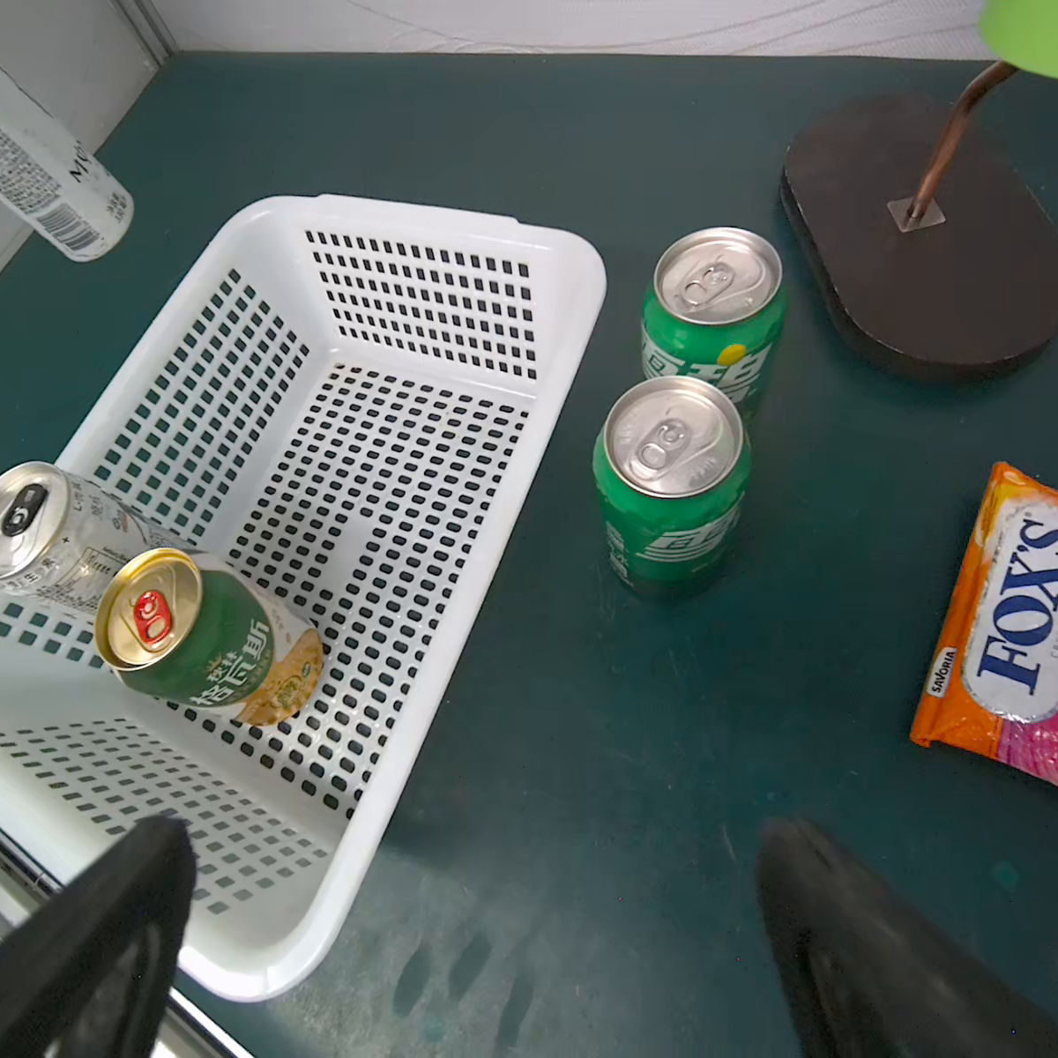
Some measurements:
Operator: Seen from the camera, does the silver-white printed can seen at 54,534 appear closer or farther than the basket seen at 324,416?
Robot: Closer
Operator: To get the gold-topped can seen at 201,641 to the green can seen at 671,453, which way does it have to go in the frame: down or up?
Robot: Up
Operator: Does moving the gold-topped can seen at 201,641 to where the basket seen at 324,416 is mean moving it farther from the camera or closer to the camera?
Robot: Farther
